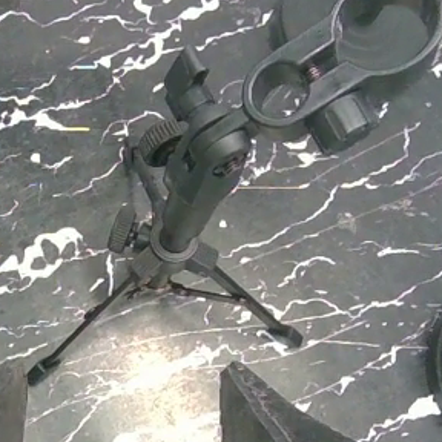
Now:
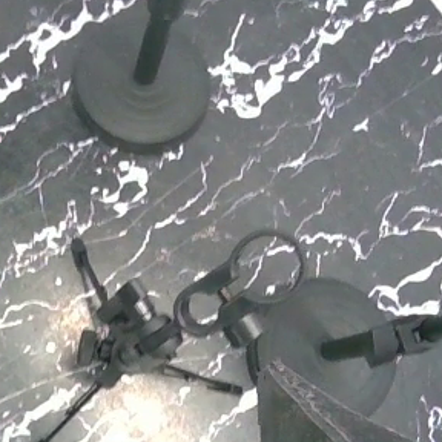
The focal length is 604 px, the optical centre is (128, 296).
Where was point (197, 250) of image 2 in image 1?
[385, 222]
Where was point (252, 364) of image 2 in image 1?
[434, 366]
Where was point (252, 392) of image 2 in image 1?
[424, 399]
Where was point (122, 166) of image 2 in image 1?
hidden
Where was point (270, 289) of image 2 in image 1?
out of view
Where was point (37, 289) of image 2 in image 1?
hidden
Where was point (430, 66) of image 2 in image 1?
out of view
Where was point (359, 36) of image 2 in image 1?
out of view
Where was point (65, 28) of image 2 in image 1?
out of view
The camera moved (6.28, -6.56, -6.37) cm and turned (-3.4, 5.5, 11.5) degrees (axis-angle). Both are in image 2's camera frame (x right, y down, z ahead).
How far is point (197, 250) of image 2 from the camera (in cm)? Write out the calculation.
Same point in image 1: (385, 222)
Lens distortion: small
Corrected for the turn = (385, 222) rotated by (3.4, -5.5, -11.5) degrees = (299, 146)
Parallax in y = 146 - 250 = -104 px
Pixels from centre = 146 - 296 = -150 px
Depth = (focal length * move down - pixels from centre * move ahead) / parallax = (604 * (-6.56) - (-150) * (-6.37)) / (-104) = (-3962.24 - 955.5) / (-104) = -4917.74 / (-104) = 47.3 cm
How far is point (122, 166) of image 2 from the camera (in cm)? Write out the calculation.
Same point in image 1: hidden, so can't triangulate
Depth by eye ≈ 46.8 cm
